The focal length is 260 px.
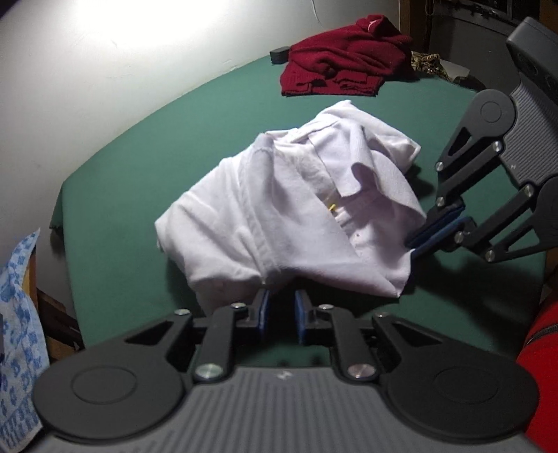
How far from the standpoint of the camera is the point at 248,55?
0.65 m

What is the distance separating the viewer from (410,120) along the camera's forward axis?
348 millimetres

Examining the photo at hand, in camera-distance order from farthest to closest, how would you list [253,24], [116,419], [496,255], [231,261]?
[253,24]
[231,261]
[496,255]
[116,419]

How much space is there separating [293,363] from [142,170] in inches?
14.65

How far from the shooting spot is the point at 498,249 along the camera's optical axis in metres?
0.13

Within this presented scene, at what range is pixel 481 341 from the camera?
15.0cm

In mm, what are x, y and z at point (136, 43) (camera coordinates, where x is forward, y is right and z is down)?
(413, -355, -445)

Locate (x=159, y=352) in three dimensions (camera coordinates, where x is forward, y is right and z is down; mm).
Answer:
(63, -37, 35)

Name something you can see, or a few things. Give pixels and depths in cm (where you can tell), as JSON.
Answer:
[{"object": "crumpled white knitted garment", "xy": [289, 209], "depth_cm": 18.2}, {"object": "blue-and-white patterned cloth", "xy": [16, 314]}, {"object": "dark red knitted garment", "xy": [342, 66], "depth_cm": 45.3}, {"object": "red sleeve", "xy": [541, 366]}]

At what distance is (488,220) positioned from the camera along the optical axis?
13.5 centimetres

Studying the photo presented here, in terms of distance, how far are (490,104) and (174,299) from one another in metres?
0.31

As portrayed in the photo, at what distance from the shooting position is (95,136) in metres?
0.47

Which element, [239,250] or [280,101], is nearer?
[239,250]

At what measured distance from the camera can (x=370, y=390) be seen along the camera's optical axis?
5.0 centimetres

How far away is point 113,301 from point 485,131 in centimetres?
37.3

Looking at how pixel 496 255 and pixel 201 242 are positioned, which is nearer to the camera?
pixel 496 255

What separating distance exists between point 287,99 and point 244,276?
38.0 centimetres

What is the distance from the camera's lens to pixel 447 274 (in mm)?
192
